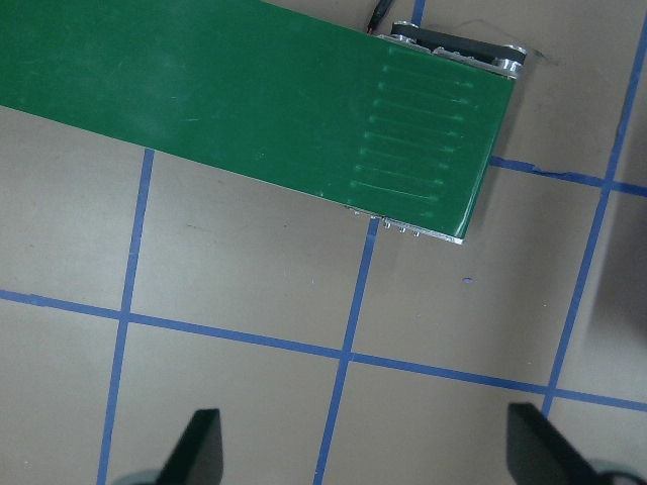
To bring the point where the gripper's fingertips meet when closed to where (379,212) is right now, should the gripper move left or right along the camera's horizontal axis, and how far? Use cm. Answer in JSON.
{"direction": "right", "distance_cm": 3.4}

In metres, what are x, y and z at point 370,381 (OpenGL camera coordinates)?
(0.046, -0.159, -0.522)

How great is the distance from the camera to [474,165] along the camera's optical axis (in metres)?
0.421

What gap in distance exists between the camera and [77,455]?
52.5cm

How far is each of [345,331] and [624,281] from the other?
0.312 meters

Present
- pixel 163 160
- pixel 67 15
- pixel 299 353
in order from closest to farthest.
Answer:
pixel 67 15, pixel 163 160, pixel 299 353

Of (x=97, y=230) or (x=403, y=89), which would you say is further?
(x=97, y=230)

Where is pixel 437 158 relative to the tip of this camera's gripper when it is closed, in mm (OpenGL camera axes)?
(86, 133, -260)

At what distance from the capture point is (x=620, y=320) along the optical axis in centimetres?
51.9

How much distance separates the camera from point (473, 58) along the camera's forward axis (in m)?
0.415

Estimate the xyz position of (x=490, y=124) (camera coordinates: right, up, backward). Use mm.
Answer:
(144, 102, -417)

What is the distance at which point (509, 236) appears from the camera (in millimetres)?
502

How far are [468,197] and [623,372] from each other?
0.299m

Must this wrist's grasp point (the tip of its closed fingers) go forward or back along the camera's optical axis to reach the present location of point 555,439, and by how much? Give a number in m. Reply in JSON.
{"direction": "back", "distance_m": 0.039}

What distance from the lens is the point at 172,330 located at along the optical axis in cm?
50.8

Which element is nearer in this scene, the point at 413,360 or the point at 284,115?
the point at 284,115

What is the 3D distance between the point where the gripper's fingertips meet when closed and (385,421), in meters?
0.401

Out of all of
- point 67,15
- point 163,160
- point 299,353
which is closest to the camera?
point 67,15

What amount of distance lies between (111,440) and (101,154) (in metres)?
0.317

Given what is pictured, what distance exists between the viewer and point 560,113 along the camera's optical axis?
1.594 feet

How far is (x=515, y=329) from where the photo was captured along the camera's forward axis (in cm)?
51.7

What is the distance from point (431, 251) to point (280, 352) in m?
0.198

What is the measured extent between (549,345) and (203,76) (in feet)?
1.491

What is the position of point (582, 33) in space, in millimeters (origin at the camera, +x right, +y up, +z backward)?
(259, 210, -475)

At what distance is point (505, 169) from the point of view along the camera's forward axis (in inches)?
19.38

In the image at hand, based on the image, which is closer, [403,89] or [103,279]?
[403,89]

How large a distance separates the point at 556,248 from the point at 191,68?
410mm
